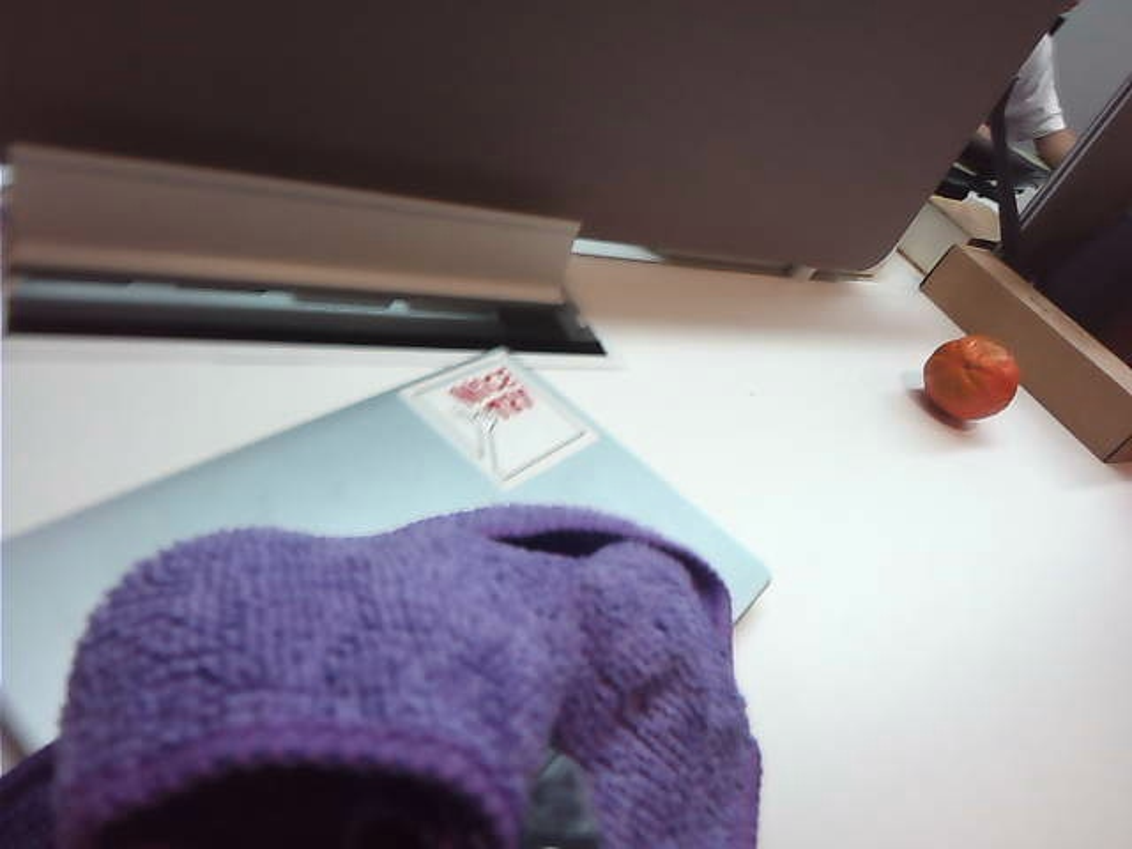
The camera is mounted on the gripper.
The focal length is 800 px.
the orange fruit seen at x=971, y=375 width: 8 centimetres.
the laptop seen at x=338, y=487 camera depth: 39 centimetres.
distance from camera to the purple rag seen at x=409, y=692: 9 centimetres.
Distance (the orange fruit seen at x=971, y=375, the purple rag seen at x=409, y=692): 72 centimetres.
